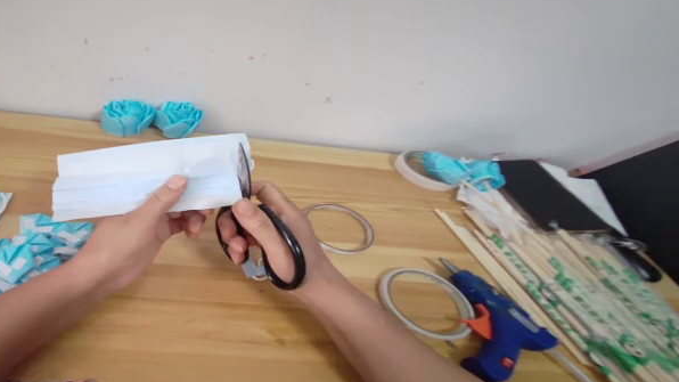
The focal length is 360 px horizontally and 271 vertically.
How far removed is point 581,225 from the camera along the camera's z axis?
66.9cm

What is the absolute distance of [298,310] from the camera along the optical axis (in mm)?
355

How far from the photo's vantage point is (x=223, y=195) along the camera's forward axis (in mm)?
274

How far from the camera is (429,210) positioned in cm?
55.6

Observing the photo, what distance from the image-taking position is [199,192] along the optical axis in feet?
0.87

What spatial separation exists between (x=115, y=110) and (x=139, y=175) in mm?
219

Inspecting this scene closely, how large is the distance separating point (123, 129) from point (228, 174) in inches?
9.11

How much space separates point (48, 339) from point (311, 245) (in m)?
0.22

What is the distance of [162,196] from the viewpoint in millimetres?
241

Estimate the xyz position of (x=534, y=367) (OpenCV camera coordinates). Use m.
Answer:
(0.165, 0.220, 0.448)

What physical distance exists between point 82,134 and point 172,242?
232mm

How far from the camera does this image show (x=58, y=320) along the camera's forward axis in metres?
0.20

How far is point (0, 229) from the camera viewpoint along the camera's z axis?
251 mm

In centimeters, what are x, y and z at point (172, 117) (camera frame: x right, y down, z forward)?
(-19.6, -12.5, 41.5)

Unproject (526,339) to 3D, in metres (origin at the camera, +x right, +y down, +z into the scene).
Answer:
(0.154, 0.179, 0.431)

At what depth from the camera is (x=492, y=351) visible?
0.41 meters

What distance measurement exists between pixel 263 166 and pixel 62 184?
298 mm

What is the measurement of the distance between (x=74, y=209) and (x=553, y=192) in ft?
2.11
